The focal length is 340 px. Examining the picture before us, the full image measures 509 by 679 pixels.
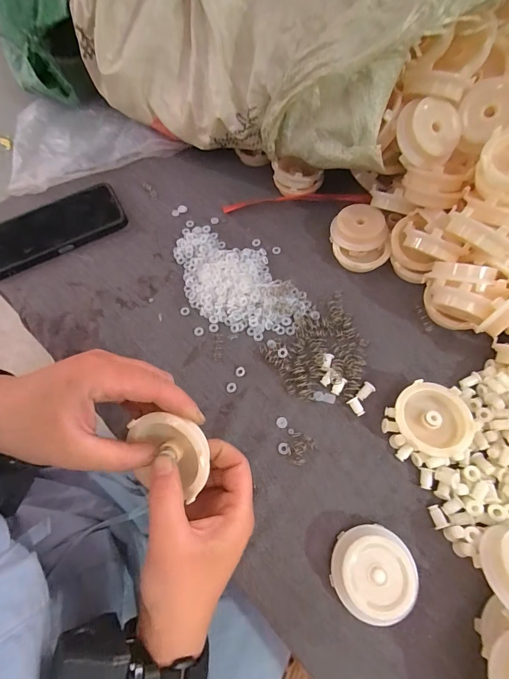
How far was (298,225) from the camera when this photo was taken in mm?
393

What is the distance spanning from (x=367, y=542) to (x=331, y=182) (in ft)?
1.238

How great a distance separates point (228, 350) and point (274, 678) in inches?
12.75

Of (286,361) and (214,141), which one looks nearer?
(286,361)

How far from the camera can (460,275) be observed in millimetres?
283

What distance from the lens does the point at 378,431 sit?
29.2 cm

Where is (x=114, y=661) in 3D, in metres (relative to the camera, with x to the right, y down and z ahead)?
(-0.065, 0.149, 0.158)

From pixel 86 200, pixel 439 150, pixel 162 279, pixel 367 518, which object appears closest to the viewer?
pixel 367 518

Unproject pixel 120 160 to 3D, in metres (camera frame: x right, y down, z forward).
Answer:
(-0.174, -0.231, 0.443)

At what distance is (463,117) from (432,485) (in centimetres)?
31.3

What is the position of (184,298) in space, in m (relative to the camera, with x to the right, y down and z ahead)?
(-0.074, -0.043, 0.360)

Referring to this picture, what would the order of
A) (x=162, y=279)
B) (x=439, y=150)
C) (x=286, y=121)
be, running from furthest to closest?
1. (x=162, y=279)
2. (x=286, y=121)
3. (x=439, y=150)

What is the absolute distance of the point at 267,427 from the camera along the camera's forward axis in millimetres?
299

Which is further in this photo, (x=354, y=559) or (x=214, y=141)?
(x=214, y=141)

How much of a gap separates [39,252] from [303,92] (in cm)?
32.0

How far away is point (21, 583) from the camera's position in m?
0.173

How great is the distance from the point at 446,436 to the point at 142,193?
1.375 feet

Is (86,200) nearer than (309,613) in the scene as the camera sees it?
No

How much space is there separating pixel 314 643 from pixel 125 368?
0.225m

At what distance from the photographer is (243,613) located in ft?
1.090

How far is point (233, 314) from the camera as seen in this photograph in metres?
0.342

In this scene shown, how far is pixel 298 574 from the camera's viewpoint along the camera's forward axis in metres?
0.251

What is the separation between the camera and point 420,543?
10.06 inches
